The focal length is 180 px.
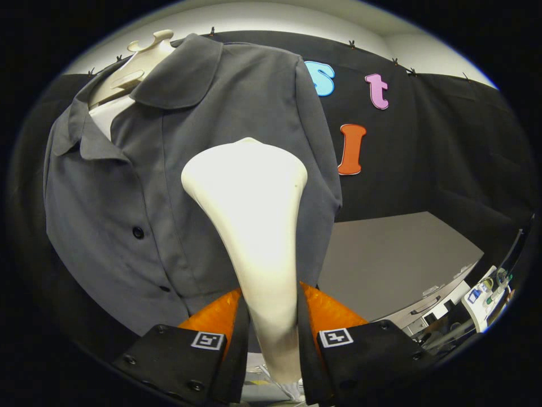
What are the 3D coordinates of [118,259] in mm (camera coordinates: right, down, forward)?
(-211, 84, 177)

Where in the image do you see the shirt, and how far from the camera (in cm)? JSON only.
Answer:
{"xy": [132, 198], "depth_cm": 16.6}

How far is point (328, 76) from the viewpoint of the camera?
0.754 meters

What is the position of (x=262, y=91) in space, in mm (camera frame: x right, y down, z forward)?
(-10, -143, 170)

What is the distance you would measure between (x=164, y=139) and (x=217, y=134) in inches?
2.29

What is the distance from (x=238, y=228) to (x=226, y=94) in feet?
0.529

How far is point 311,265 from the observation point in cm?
23.2

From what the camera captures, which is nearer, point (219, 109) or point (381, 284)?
point (219, 109)

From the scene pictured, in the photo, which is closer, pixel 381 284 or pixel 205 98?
pixel 205 98

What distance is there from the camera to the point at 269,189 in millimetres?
116

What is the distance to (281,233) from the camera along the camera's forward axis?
0.115 metres

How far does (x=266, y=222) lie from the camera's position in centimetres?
11.3

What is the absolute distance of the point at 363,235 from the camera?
421 mm

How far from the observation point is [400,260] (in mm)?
321

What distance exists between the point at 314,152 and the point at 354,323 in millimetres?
193

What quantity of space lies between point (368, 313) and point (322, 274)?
0.413ft

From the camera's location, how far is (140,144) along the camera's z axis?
0.153 meters

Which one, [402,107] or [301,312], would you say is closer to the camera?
[301,312]
